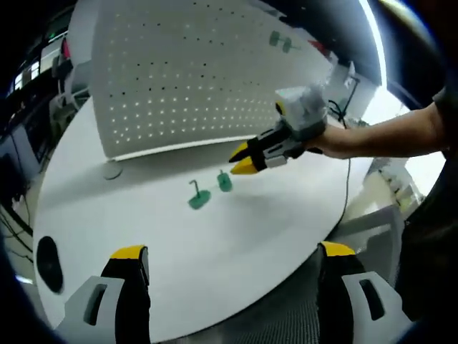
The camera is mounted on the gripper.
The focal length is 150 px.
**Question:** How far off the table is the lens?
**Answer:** 23 centimeters

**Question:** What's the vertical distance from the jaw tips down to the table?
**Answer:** 11 centimeters

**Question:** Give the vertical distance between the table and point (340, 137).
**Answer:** 18 centimeters

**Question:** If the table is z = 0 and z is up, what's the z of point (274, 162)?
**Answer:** 11 centimeters

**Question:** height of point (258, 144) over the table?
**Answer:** 10 centimeters

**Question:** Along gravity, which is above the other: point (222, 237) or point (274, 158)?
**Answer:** point (274, 158)

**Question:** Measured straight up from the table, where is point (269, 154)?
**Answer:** 11 centimeters

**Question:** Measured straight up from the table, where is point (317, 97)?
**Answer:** 22 centimeters

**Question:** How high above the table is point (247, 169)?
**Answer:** 7 centimeters

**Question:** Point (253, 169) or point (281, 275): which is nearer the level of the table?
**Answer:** point (281, 275)

